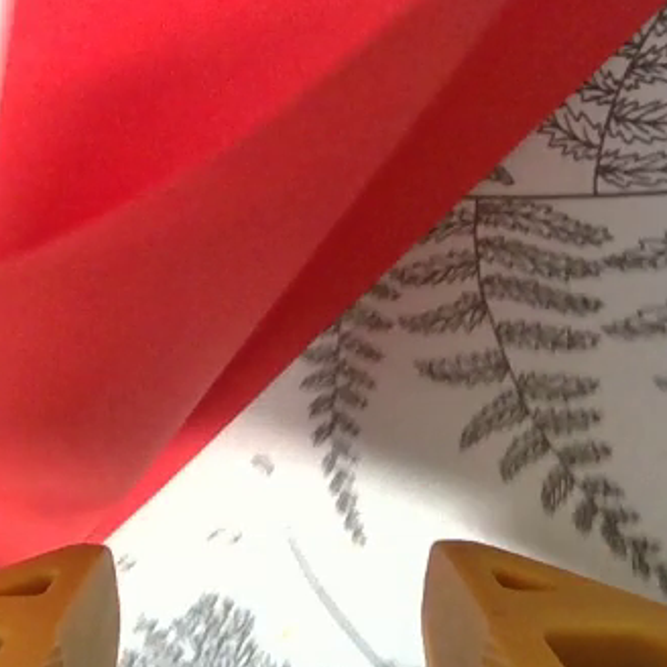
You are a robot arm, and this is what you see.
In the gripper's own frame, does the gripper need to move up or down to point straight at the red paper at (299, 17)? Up.
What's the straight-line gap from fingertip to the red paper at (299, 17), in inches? Roughly 2.6 in.
